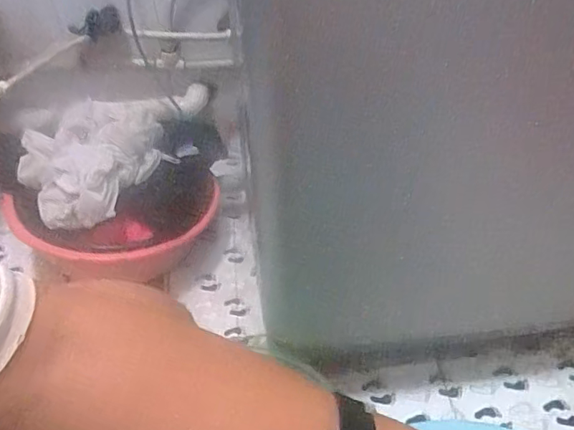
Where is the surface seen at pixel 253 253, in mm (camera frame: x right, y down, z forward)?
(-65, 74, 1024)

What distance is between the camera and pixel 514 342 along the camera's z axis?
83.3 cm

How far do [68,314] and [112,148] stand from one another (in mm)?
607

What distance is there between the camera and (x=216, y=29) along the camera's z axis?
1133 mm

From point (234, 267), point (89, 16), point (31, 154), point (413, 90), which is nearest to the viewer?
point (413, 90)

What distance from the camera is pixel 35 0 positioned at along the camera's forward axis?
44.51 inches

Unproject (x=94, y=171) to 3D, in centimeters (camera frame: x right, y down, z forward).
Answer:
(-27.8, -6.2, 76.4)

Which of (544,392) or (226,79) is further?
(226,79)

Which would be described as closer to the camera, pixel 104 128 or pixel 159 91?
pixel 104 128

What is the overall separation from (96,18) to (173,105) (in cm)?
23.7

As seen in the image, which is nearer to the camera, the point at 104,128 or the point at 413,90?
the point at 413,90

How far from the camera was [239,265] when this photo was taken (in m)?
1.00

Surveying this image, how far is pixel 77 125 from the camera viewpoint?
2.904ft

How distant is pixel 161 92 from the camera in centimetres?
120.4

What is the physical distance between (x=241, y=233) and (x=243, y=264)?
67mm

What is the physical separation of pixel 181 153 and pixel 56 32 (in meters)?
0.48

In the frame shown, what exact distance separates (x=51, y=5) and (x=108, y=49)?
145 millimetres

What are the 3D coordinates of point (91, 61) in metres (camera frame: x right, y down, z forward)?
(-0.439, -0.343, 1.189)

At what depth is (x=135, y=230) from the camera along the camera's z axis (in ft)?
2.77

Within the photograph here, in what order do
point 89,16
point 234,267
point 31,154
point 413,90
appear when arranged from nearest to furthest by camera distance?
point 413,90 < point 31,154 < point 234,267 < point 89,16

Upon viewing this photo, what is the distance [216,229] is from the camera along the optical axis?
1037mm

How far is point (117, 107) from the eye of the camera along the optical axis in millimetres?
903

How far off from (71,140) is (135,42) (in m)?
0.38
